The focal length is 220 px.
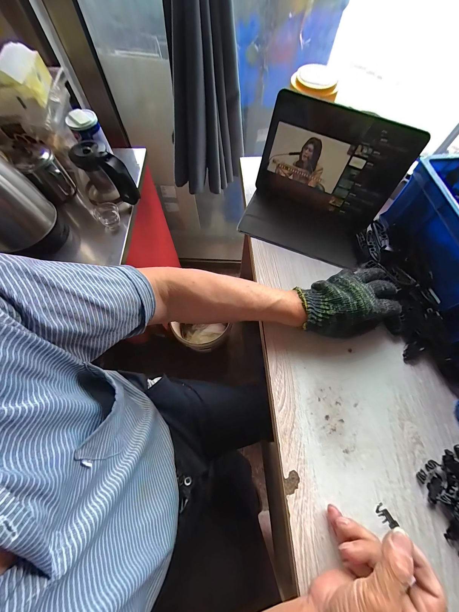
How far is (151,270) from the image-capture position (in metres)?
0.317

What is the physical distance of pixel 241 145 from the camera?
0.615 metres

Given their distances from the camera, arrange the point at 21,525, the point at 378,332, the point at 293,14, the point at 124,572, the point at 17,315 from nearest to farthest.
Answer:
1. the point at 21,525
2. the point at 17,315
3. the point at 124,572
4. the point at 378,332
5. the point at 293,14

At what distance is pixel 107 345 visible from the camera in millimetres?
273

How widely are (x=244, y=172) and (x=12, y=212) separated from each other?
503 mm

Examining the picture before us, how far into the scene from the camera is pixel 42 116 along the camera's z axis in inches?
17.08

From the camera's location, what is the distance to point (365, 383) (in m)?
0.349

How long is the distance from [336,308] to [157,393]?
37.1 centimetres

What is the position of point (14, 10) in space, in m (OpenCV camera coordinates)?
(-0.383, -0.527, 0.396)

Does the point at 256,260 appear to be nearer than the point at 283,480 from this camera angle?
No

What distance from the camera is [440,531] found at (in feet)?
0.906

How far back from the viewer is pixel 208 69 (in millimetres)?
483

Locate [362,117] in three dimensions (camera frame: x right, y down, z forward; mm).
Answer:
(219, -311, 367)

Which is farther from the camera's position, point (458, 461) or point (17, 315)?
point (458, 461)

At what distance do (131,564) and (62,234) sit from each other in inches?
22.75

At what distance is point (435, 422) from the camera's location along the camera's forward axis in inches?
12.81

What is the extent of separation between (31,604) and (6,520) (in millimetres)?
72

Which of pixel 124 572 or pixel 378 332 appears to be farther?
pixel 378 332

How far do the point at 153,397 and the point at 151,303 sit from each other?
24.3 cm

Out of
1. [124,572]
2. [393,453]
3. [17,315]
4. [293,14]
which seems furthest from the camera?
[293,14]

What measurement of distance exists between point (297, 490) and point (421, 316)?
0.329m

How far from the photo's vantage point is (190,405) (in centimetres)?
48.2

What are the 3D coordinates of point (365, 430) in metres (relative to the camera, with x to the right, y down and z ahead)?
(0.197, 0.180, 0.320)
